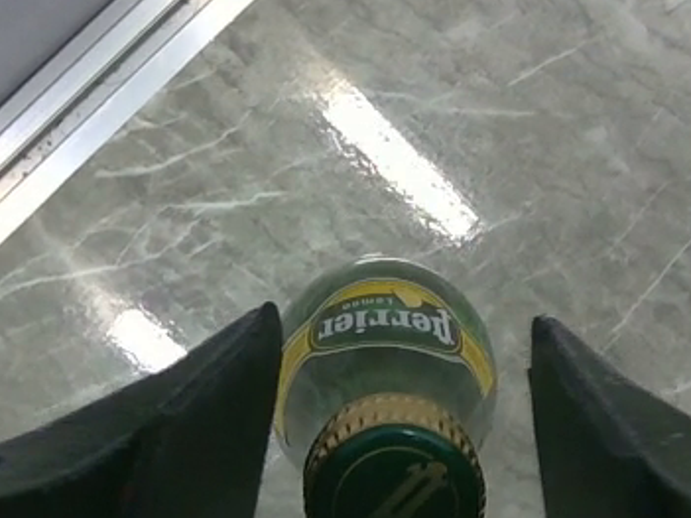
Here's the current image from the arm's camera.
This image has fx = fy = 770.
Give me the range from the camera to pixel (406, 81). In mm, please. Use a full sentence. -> The camera sees pixel (406, 81) at a depth of 298 mm.
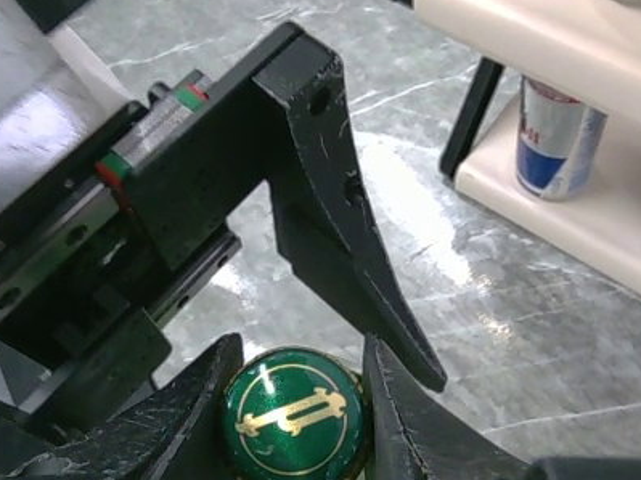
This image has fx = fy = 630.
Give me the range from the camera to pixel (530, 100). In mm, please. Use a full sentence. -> The camera sees pixel (530, 100) at a depth of 364 mm.
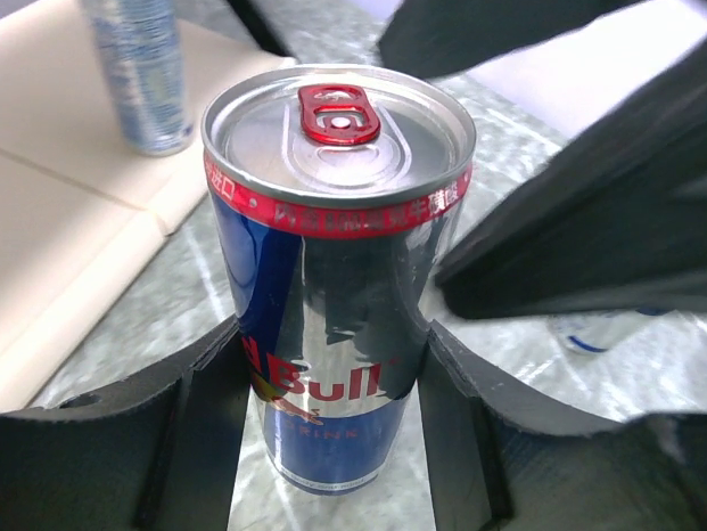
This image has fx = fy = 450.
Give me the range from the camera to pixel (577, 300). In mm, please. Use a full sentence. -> The camera sees pixel (577, 300) at a depth of 66 mm.
